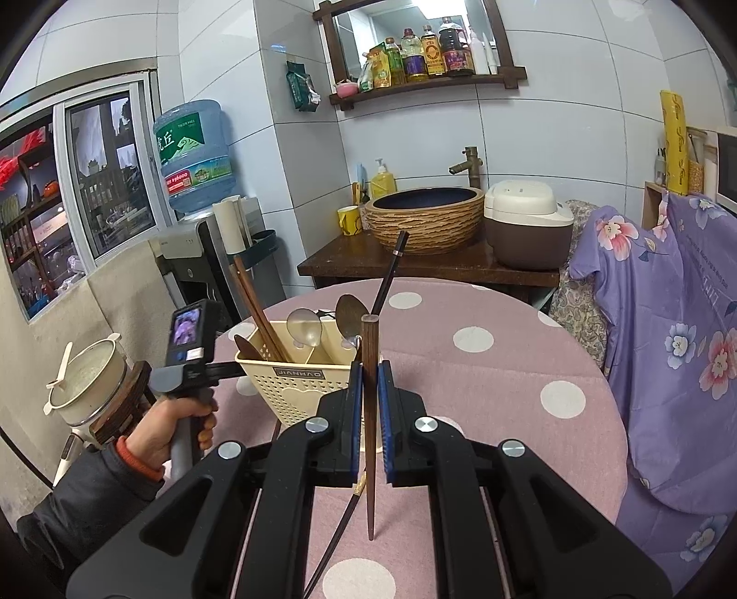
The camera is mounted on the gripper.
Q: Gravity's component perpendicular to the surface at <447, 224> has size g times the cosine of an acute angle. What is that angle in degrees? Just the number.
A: 81
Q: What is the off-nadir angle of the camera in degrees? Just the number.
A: 61
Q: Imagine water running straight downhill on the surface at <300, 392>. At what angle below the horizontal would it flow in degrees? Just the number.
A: 89
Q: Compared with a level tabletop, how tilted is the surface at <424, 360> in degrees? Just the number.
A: 0
